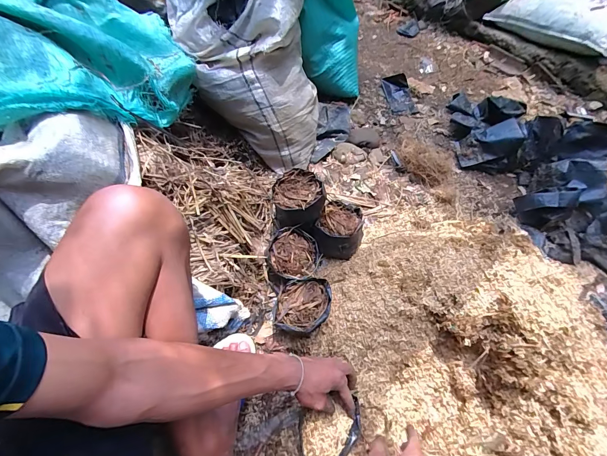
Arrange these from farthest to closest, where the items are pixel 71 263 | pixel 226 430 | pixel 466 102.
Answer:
pixel 466 102
pixel 226 430
pixel 71 263

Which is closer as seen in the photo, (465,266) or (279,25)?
(465,266)

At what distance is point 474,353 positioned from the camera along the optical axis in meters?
0.552

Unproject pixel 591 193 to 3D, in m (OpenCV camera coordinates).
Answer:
(0.745, -0.090, 0.791)

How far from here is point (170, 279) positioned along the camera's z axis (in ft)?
1.358

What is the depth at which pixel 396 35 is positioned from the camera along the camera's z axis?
4.554ft

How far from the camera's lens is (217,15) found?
0.762 m

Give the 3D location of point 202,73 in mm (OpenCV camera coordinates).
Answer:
(-239, -368, 739)

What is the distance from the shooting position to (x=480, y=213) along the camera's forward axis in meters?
0.858

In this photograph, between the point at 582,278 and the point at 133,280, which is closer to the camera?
the point at 133,280

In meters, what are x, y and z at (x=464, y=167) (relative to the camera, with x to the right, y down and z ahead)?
(0.486, -0.183, 0.927)

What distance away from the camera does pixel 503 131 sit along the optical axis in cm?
87.8

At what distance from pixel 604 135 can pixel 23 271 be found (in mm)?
1305

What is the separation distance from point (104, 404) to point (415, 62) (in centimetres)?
146.7

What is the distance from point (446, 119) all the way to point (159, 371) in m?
1.120

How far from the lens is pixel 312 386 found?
49.0cm

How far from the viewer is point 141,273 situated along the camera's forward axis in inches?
15.03

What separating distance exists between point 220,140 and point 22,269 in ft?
1.692

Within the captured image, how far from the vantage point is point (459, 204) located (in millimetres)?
851

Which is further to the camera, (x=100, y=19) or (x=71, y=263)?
(x=100, y=19)

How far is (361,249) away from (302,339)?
0.808 feet

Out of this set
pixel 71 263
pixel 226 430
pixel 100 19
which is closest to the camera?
pixel 71 263
